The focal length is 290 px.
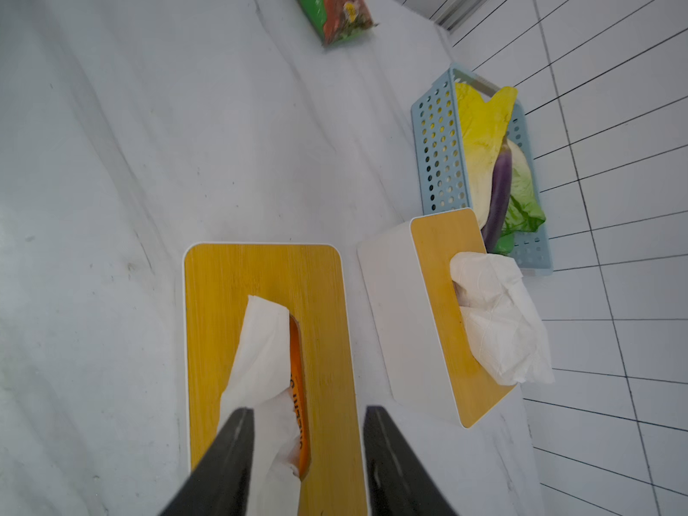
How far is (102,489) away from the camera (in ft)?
0.654

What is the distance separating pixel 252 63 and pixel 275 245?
0.265m

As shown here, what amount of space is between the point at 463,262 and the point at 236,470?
0.307m

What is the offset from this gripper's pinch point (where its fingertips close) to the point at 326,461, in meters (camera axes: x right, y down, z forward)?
(-0.003, 0.090, 0.119)

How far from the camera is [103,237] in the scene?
22.9 centimetres

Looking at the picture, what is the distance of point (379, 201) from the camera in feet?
1.455

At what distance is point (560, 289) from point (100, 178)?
27.38 inches

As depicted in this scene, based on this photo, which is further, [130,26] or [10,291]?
[130,26]

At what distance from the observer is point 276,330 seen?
200 mm

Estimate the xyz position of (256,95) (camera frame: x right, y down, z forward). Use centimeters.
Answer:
(-11.0, -18.9, 34.8)

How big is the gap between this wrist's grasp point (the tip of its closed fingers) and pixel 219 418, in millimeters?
116

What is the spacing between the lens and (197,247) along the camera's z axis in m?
0.186

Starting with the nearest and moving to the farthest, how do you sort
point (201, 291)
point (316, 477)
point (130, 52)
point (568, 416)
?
1. point (201, 291)
2. point (316, 477)
3. point (130, 52)
4. point (568, 416)

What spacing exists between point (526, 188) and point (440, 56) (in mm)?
321

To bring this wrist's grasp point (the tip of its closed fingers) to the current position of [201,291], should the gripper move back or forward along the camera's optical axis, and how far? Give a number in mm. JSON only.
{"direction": "forward", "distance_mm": 88}

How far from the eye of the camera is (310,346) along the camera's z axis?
22.3 centimetres

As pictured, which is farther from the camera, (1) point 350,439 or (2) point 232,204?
(2) point 232,204

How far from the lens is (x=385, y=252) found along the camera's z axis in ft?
1.156

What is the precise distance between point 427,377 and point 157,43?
0.450m

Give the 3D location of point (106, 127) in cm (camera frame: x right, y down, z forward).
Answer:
(-22.3, -11.4, 24.5)

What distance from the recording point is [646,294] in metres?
0.488

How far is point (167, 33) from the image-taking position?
296 mm

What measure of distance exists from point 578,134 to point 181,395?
0.708 metres

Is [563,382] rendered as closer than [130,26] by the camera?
No

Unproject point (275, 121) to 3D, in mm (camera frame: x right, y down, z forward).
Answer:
(-89, -160, 357)

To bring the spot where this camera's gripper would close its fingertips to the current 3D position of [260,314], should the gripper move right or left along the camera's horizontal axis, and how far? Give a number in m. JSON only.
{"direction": "left", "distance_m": 0.049}

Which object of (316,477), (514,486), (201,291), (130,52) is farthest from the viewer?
(514,486)
